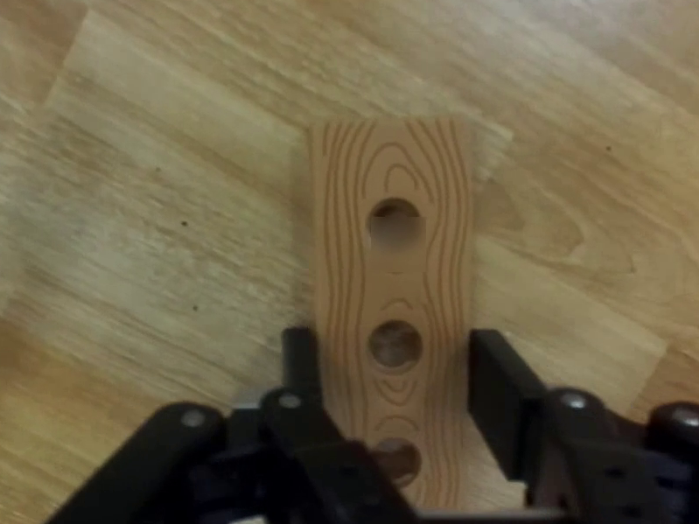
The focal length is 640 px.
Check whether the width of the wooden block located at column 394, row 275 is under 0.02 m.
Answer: No.
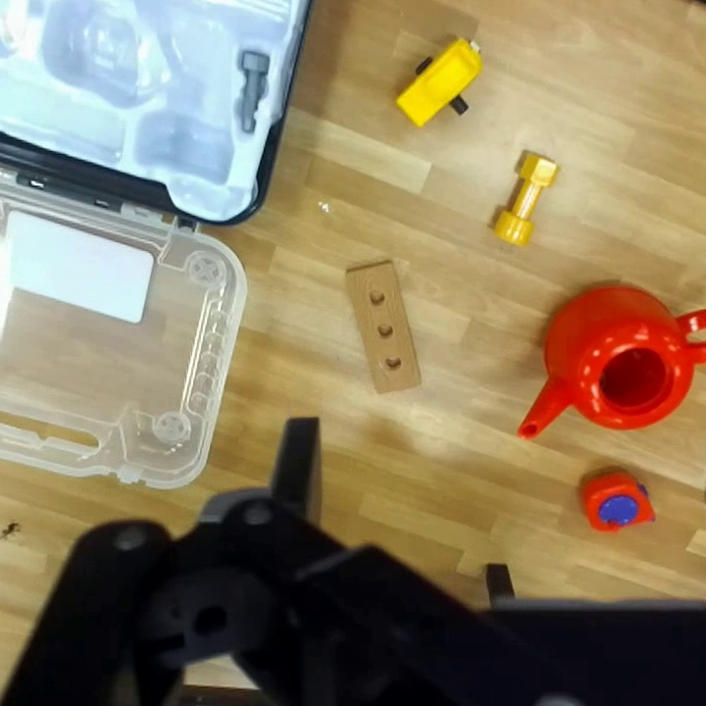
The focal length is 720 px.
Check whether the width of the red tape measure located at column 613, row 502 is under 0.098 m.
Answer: Yes.
